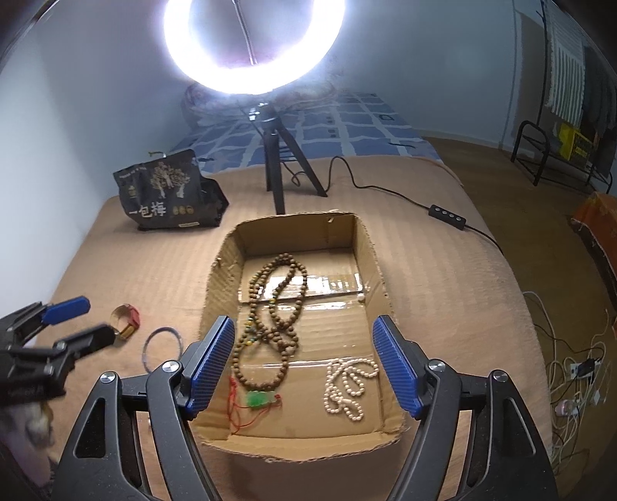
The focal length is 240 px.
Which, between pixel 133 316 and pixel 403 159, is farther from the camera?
pixel 403 159

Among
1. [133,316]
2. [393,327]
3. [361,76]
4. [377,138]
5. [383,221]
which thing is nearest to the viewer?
[393,327]

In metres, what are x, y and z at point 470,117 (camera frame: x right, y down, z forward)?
(1.243, -1.035, 1.211)

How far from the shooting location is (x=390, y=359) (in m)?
0.09

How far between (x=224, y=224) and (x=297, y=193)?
0.15m

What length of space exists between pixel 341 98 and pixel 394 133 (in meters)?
0.61

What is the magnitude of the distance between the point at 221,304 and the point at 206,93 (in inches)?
42.37

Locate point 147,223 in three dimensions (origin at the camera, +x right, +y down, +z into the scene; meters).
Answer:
(-0.332, -0.070, 0.423)

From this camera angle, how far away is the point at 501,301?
24.2cm

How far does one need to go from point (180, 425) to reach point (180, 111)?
50.00 inches

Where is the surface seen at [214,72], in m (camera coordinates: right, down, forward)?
(-0.129, -0.266, 0.249)

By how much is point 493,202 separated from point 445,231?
93.2cm

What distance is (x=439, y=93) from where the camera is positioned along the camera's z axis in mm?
1145

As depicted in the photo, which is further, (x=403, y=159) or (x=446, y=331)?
(x=403, y=159)

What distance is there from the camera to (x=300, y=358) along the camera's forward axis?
0.775ft

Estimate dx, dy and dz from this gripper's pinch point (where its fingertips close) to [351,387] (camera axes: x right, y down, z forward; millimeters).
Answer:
(46, 94, 76)

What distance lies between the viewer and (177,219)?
0.40m

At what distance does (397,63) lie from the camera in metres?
1.04

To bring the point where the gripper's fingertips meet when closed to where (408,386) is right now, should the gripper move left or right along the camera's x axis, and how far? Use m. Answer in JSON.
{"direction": "right", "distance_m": 0.036}

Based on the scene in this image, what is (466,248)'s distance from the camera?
12.20 inches

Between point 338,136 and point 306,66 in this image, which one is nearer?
point 306,66

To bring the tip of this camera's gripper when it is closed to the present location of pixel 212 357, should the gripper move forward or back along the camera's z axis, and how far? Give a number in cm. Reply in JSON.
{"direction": "back", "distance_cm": 4.5}

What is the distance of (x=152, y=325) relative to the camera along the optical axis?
285 mm

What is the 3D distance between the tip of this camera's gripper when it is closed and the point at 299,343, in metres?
0.13

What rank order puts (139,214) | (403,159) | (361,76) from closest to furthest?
(139,214)
(403,159)
(361,76)

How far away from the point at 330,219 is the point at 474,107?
5.939 ft

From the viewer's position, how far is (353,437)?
17.0 cm
